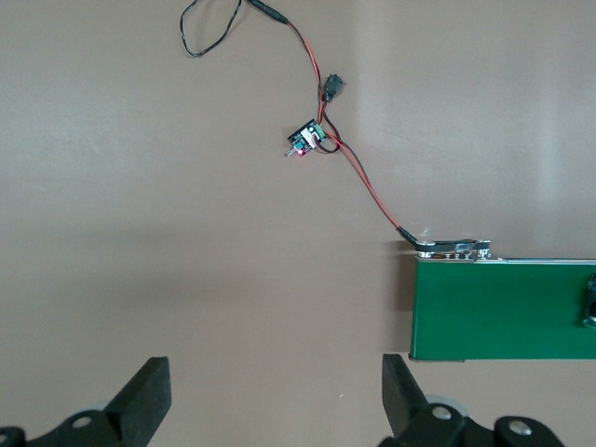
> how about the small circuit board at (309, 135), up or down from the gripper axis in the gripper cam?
Up
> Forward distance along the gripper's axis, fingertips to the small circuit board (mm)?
Around 391mm
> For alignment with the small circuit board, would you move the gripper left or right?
Right
